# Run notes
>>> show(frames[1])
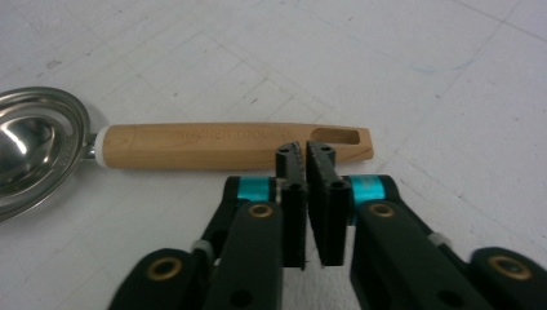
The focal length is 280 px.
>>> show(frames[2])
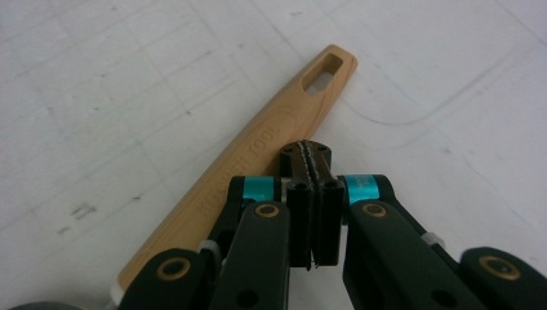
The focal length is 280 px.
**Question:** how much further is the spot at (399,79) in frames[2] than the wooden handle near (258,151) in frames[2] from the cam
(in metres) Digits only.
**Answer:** 0.034

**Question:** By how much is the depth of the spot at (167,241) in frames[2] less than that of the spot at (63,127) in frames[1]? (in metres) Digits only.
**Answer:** 0.057

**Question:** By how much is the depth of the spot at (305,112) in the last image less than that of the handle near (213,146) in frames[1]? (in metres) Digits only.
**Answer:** 0.027

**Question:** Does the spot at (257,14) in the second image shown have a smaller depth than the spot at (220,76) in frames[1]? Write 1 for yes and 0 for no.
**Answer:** 1

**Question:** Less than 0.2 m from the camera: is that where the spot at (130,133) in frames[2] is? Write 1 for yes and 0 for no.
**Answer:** 1

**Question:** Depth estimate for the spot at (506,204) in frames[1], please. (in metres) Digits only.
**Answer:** 0.123

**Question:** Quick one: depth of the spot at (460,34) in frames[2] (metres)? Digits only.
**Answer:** 0.134

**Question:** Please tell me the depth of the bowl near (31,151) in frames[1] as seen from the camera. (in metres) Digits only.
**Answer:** 0.129

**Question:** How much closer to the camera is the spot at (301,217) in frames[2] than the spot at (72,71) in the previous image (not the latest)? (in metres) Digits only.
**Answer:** 0.090

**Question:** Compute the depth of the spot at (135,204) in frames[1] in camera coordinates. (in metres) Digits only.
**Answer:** 0.127

